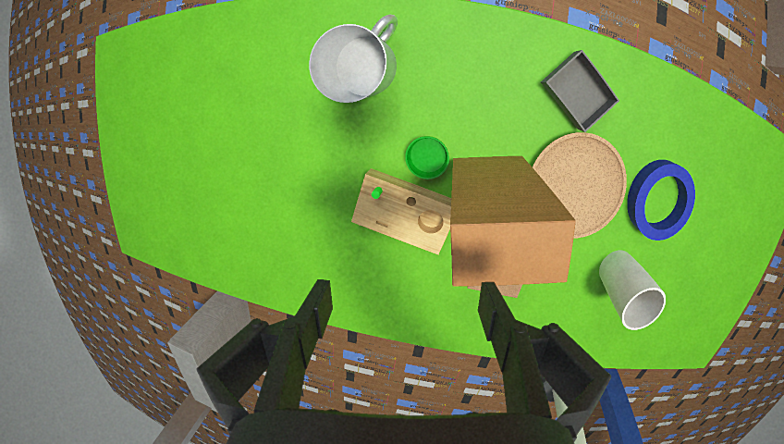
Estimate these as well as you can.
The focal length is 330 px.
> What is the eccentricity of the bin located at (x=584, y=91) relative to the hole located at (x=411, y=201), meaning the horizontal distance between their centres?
approximately 24.1 centimeters
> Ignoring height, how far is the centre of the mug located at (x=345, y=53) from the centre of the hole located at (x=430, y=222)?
approximately 20.1 centimeters
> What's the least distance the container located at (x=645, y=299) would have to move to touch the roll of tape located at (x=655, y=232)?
approximately 3.5 centimeters
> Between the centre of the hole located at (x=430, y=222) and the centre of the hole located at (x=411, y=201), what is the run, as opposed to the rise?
approximately 3.4 centimeters
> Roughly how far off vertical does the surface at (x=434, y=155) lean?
approximately 90°
